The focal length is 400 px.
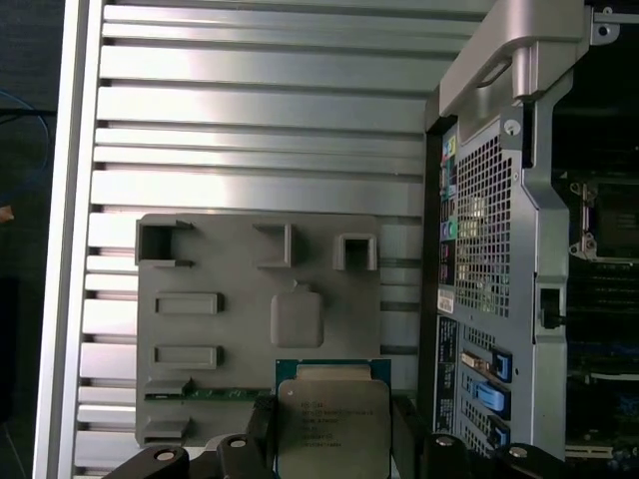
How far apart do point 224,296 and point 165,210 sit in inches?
3.86

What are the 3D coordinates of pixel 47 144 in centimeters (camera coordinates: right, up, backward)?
(-85.9, 31.6, -123.0)

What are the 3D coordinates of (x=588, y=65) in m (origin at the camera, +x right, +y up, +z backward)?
(0.184, 0.123, -0.267)

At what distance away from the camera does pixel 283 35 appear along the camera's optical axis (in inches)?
14.59

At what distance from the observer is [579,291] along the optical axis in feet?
1.12

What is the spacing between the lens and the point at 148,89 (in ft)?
1.21

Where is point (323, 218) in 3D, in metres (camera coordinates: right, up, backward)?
(0.004, 0.024, -0.359)

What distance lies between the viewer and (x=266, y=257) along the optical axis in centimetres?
35.6

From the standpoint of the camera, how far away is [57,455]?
35.4 cm

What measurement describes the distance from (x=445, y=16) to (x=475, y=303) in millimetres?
279

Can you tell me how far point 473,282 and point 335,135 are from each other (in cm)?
18.4

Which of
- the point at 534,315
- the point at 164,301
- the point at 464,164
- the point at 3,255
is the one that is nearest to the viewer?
the point at 534,315

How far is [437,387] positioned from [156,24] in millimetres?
422

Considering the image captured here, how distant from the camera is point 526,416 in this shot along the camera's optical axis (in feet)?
0.64

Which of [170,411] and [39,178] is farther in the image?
[39,178]

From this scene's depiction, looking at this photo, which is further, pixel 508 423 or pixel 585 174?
pixel 585 174

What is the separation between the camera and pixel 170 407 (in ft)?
1.14

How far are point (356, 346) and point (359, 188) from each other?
14.4 centimetres

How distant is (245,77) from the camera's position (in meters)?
0.37

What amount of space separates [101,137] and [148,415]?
0.26 meters

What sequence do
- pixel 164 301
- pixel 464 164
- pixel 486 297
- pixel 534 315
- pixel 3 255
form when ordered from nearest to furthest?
pixel 534 315, pixel 486 297, pixel 464 164, pixel 164 301, pixel 3 255

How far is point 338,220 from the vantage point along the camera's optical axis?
1.177 ft

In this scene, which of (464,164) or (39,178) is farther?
(39,178)
